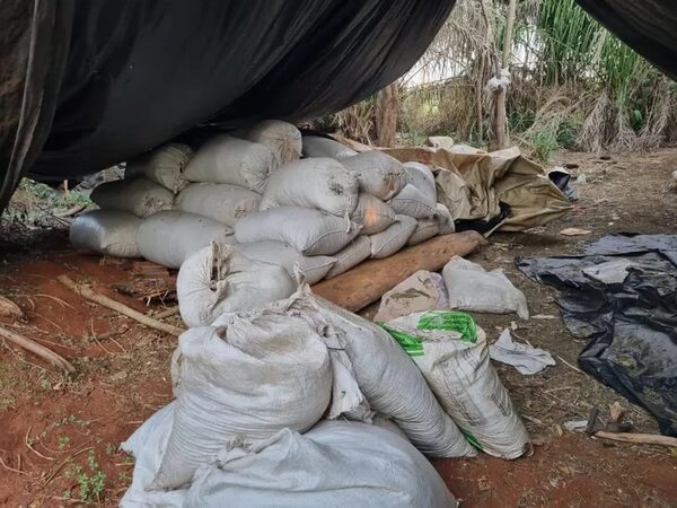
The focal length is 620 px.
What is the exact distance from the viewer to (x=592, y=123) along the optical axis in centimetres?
849

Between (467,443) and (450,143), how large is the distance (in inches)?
174

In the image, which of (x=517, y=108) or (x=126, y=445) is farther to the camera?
(x=517, y=108)

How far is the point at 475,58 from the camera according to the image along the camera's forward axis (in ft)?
25.3

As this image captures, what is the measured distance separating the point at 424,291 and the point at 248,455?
1.70m

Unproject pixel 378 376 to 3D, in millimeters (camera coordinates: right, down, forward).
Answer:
(108, 331, 1680)

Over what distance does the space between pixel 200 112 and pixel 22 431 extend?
5.90 feet

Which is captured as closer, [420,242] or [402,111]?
[420,242]

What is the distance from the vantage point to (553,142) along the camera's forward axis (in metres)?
8.21

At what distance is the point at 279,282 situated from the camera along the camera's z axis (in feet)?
7.33

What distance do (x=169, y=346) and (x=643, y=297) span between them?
2.13 meters

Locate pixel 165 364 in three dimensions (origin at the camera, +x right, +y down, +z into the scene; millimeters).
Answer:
(-692, 440, 2482)

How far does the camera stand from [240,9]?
290cm

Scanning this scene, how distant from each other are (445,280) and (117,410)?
5.61ft

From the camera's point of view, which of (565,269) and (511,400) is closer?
(511,400)

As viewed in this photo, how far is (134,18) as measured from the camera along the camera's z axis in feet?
8.61

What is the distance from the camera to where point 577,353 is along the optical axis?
263 centimetres

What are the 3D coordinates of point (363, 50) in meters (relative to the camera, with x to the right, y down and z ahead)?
(0.15, -1.17, 3.58)

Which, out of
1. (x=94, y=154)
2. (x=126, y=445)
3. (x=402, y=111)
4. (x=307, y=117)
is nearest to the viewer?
(x=126, y=445)

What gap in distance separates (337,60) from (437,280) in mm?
1402

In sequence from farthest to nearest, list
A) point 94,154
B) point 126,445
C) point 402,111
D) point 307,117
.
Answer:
1. point 402,111
2. point 307,117
3. point 94,154
4. point 126,445

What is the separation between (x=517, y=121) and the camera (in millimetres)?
9125

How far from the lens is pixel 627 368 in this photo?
7.96 ft
